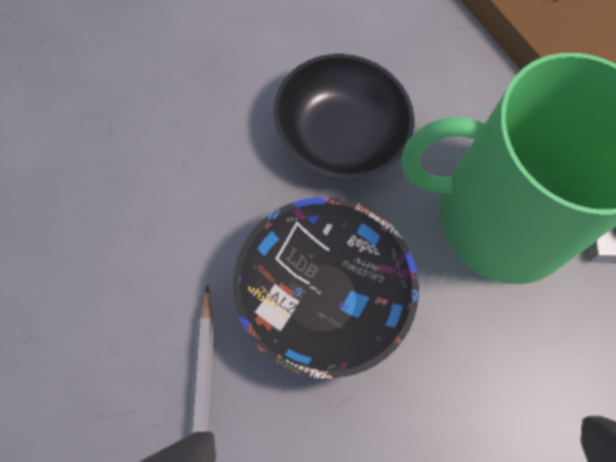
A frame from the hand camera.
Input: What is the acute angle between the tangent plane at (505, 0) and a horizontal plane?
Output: 1°
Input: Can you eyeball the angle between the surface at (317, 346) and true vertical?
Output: 49°
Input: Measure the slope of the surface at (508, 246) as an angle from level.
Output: 90°
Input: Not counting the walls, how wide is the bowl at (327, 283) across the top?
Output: 95 mm
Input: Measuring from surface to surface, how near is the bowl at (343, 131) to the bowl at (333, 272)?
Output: 17 mm
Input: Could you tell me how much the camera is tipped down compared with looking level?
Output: 69°
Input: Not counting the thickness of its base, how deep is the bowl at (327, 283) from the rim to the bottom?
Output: 29 mm
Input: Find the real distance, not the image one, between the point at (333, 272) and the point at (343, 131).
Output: 94 mm
